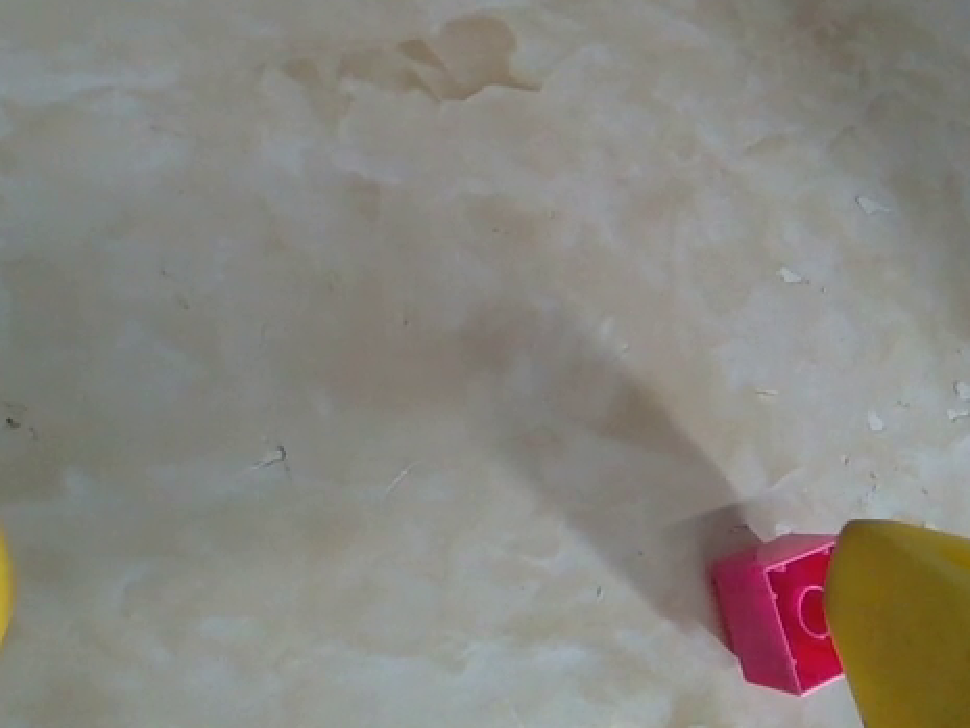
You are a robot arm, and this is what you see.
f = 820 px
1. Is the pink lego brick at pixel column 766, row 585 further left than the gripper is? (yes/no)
no
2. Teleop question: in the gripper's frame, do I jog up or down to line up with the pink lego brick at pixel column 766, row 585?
The gripper should go down.
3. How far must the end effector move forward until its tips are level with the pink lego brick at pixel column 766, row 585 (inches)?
Around 3 in to go.
